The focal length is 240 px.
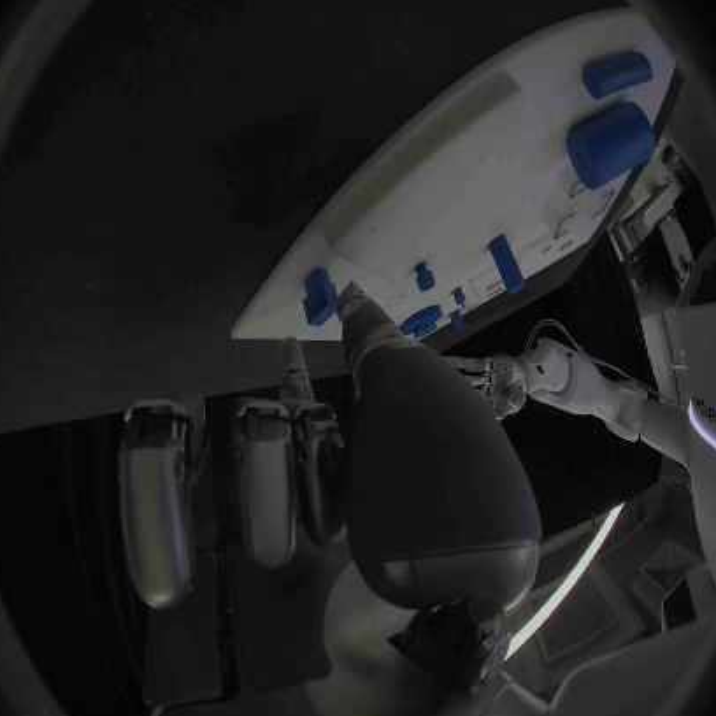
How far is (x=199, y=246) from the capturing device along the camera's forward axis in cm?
10.3

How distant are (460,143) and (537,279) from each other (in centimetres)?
48.5

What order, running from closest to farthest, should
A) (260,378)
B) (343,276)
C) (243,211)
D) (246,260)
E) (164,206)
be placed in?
(164,206), (243,211), (246,260), (343,276), (260,378)

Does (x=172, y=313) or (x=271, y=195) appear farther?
(x=172, y=313)

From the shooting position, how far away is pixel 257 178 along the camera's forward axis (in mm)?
90

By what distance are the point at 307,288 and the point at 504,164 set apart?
13.6 centimetres

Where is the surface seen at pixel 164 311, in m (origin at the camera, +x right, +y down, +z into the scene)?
(-0.130, -0.027, 0.125)

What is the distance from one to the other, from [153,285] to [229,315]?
2.57 inches

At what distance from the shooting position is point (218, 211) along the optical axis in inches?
3.67

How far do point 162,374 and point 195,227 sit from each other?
16.2cm

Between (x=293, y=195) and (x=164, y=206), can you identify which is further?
(x=293, y=195)

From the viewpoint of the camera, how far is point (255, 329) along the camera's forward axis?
0.189m

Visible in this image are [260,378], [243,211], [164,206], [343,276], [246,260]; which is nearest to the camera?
[164,206]

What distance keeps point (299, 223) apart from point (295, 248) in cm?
1.3

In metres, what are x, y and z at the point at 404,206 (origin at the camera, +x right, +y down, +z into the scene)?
(0.024, -0.062, 0.110)

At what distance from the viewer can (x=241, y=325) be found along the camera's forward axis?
175 millimetres

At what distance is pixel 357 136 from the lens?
0.297ft

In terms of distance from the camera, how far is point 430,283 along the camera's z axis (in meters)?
0.164

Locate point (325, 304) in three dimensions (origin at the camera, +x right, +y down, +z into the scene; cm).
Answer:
(-2.0, -2.7, 14.6)

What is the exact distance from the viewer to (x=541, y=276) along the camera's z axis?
400mm

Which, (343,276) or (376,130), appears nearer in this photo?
(376,130)

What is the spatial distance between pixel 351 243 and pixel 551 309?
1.465 metres

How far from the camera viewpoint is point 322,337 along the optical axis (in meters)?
0.265
